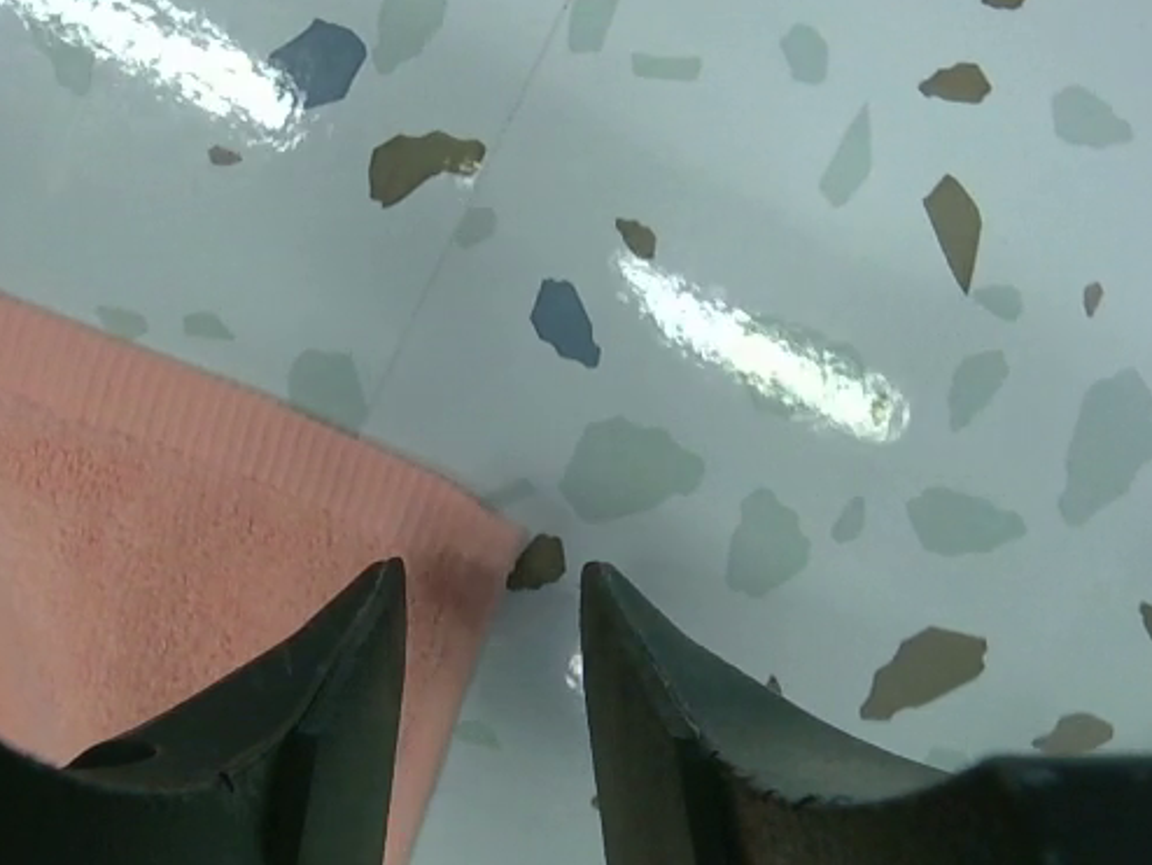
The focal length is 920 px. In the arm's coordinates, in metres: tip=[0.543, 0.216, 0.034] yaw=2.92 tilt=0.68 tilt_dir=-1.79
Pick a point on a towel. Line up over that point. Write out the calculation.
Towel: at (22, 528)
Going straight down, the gripper lands at: (491, 559)
Offset right in the image ~ -0.084 m
Offset up in the image ~ 0.005 m
Image right, in the arm's axes = (cos(yaw), sin(yaw)) = (cos(2.92), sin(2.92)) = (-0.976, 0.220)
Image up, in the arm's axes = (-sin(yaw), cos(yaw)) = (-0.220, -0.976)
Move = offset right * image right + offset up * image up = -0.084 * (-0.976, 0.220) + 0.005 * (-0.220, -0.976) = (0.081, -0.023) m
Target = tip + move = (0.543, 0.216) + (0.081, -0.023) = (0.624, 0.193) m
Length of the move = sqrt(0.081**2 + (-0.023)**2) = 0.084 m
Lined up before moving (within 0.02 m)? 0.084 >= 0.02, so no
